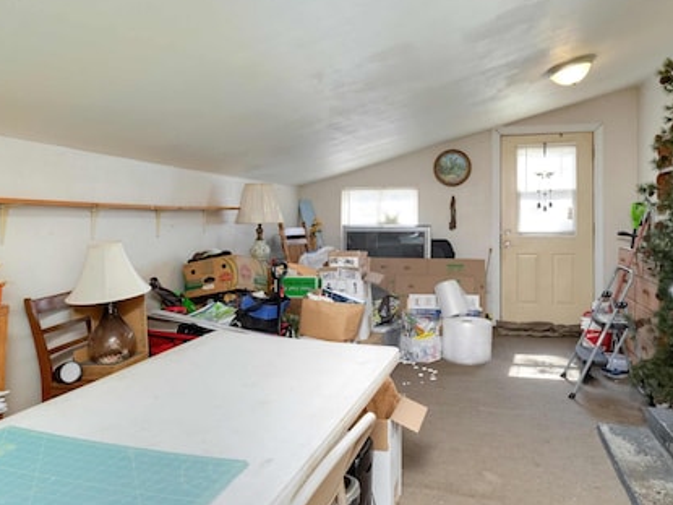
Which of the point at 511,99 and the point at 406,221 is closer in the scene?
the point at 511,99

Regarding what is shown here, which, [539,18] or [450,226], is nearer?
[539,18]

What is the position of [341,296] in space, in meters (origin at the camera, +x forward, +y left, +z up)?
(3.07, -0.05, -0.30)

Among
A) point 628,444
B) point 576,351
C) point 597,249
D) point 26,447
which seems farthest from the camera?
point 597,249

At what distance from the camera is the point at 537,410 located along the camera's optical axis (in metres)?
2.72

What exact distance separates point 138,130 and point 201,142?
415 millimetres

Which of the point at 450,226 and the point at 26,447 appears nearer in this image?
the point at 26,447

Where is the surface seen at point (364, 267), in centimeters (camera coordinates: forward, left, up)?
(384, -26, -12)

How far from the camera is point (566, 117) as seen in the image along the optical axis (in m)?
4.26

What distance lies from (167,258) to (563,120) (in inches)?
158

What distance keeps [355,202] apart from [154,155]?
2.78 meters

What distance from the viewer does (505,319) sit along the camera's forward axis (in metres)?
4.66

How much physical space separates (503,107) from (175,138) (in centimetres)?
268

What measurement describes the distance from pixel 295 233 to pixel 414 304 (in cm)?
135

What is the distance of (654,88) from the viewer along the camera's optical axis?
11.9ft

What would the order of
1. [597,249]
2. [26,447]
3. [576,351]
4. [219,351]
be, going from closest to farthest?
[26,447] → [219,351] → [576,351] → [597,249]

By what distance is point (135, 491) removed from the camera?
0.85 meters

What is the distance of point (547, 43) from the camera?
7.46 ft

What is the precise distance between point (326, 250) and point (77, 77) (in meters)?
2.85

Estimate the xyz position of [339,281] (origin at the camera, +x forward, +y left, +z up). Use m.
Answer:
(3.49, -0.04, -0.22)

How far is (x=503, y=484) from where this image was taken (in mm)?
2011

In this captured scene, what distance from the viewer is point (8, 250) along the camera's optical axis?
1.91 meters

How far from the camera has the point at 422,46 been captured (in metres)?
1.80
